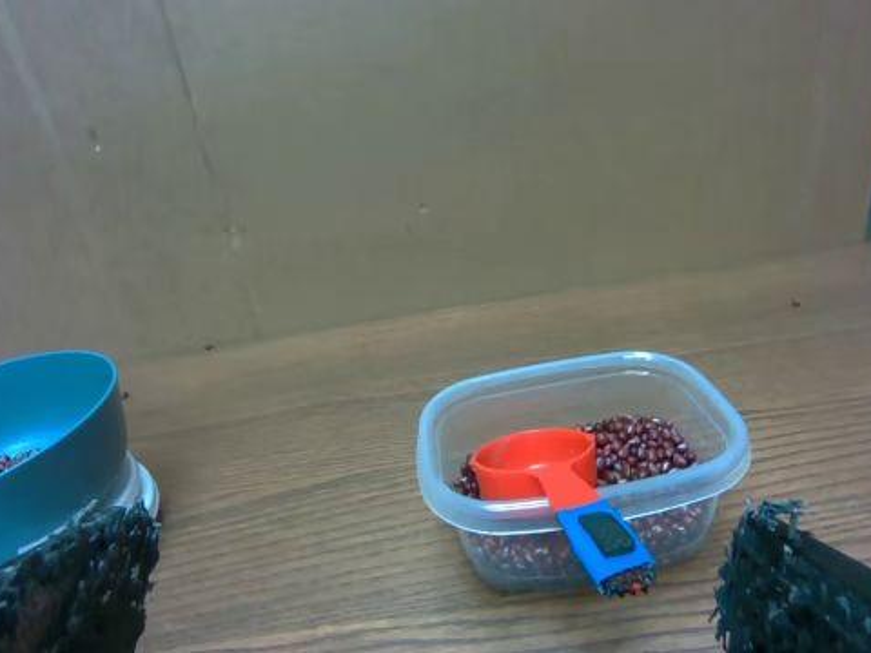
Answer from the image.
The forward offset of the blue bowl at (39,401) from the gripper's fingertips along the gripper's pointing direction is 0.28 meters.
The forward offset of the scoop at (514,456) from the gripper's fingertips along the gripper's pointing direction is 0.20 meters.
To bring the tool in line with the blue bowl at (39,401), nudge it left.
Compared with the fingertips, the scoop at (514,456) sits off to the side by 0.04 meters to the right.
